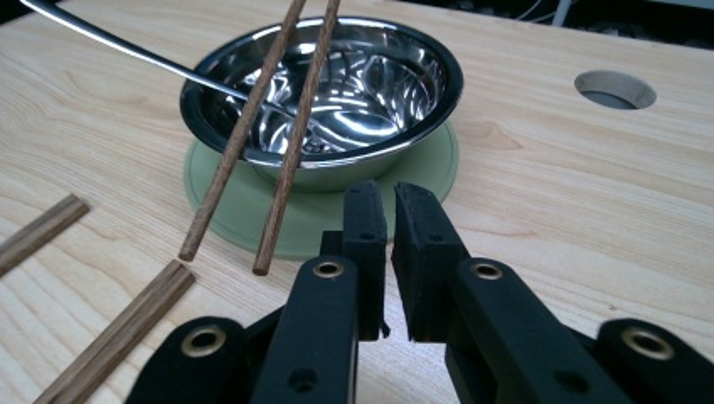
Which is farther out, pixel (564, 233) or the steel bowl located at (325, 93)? steel bowl located at (325, 93)
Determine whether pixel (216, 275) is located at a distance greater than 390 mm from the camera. no
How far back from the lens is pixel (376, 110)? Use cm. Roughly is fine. 22
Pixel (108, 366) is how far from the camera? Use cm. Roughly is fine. 14
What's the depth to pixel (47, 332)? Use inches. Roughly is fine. 6
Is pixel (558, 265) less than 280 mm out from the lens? yes
